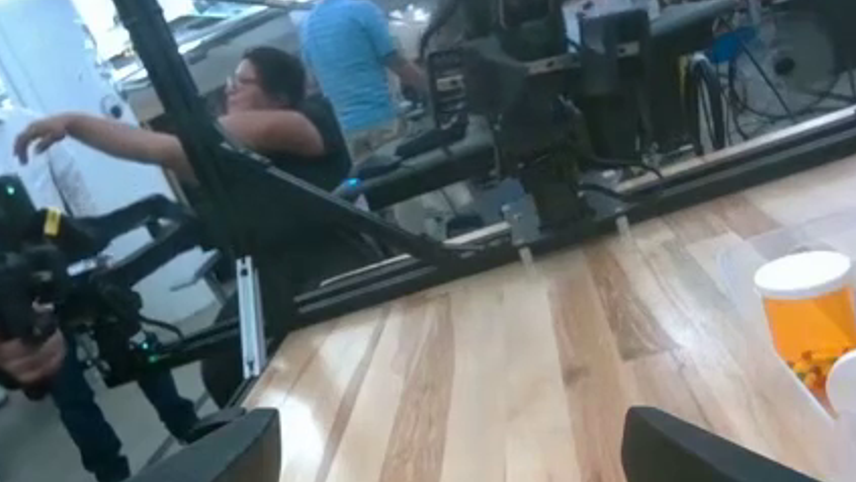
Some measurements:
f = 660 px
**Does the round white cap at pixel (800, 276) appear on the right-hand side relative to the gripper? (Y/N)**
Y.

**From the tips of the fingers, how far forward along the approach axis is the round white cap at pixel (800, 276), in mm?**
229 mm.

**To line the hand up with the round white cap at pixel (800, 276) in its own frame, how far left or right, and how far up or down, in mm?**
Right by 200 mm, down by 42 mm.

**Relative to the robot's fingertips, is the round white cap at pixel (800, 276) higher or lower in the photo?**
Higher.

